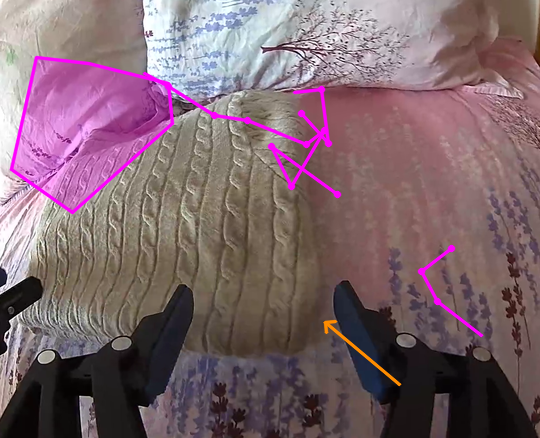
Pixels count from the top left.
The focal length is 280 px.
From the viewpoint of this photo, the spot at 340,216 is 188 mm away.
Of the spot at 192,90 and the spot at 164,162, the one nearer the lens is the spot at 164,162.
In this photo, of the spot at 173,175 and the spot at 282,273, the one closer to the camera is the spot at 282,273.
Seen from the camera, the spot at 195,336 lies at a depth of 125 mm.
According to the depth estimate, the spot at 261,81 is 273 mm from the camera.
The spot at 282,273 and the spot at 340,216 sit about 74 mm from each other.
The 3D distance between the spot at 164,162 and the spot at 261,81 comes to 152 mm.
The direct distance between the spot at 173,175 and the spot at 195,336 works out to 107 mm.
